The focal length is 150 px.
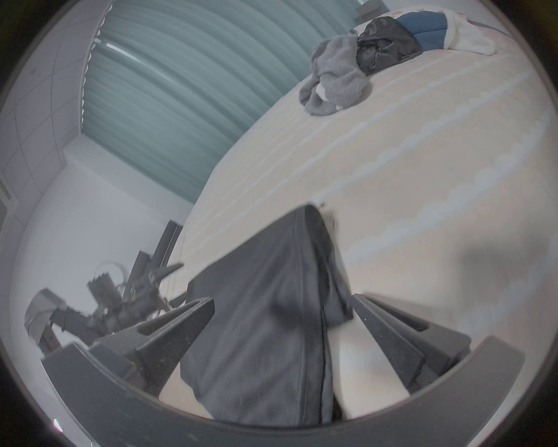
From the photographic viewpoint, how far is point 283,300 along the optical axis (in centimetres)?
11.9

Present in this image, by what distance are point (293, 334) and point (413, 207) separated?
0.131 metres

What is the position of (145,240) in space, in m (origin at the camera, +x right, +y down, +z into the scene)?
(-2.153, 0.256, 1.927)

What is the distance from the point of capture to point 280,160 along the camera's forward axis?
29.6 cm

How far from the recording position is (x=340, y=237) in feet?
0.411

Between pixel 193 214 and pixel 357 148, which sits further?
pixel 193 214

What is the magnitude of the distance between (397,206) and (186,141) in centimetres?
208.4

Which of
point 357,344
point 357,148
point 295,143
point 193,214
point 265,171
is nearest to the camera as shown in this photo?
point 357,344

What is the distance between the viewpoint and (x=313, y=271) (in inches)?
4.38

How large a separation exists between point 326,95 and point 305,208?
0.256 m

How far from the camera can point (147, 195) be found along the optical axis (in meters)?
1.867

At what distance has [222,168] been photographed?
894 mm

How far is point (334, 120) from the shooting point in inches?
8.68

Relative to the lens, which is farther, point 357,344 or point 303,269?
point 303,269

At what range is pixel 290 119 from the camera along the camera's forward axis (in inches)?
15.79

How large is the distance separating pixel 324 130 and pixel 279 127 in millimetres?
269

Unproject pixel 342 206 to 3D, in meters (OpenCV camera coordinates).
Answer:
(0.061, -0.017, 0.138)

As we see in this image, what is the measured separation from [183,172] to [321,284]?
7.826 ft

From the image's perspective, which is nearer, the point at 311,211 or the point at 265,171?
the point at 311,211

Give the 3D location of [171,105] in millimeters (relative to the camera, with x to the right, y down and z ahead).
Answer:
(-1140, -1255, 1118)

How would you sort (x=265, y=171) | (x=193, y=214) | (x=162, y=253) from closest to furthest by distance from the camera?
(x=265, y=171) → (x=193, y=214) → (x=162, y=253)

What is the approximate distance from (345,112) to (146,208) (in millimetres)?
2722

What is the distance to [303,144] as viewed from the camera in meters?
0.254
